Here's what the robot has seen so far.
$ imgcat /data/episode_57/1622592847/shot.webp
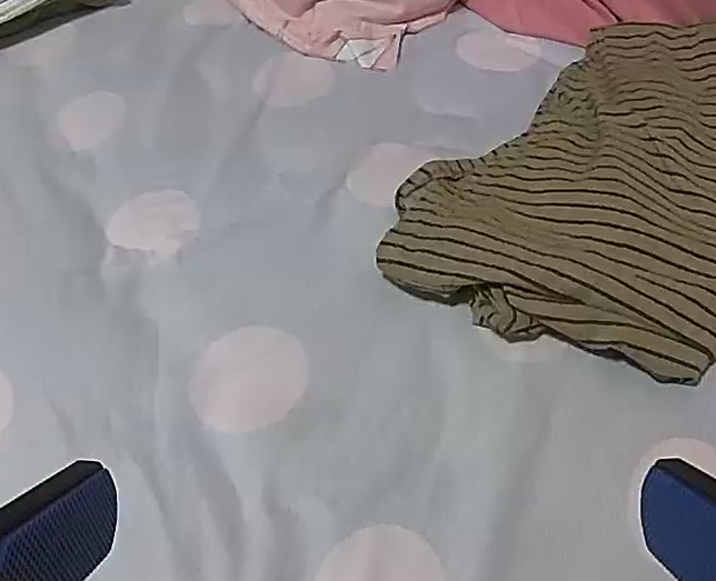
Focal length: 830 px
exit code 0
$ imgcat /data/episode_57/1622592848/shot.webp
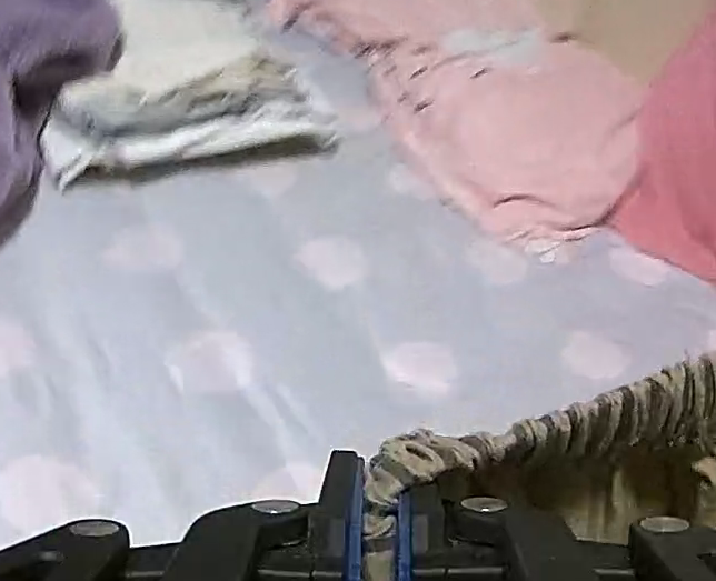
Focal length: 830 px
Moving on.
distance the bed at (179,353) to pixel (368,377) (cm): 15.5
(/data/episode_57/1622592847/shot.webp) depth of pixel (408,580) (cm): 39.5
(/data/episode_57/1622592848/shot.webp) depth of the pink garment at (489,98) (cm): 94.4
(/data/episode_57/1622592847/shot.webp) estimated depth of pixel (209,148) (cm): 61.5
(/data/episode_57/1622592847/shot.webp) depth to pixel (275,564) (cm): 40.3
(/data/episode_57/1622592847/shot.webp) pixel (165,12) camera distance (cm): 75.1
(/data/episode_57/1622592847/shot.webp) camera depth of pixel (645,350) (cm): 45.2
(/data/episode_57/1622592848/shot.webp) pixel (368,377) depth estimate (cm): 67.4
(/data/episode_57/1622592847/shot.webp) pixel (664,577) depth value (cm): 38.5
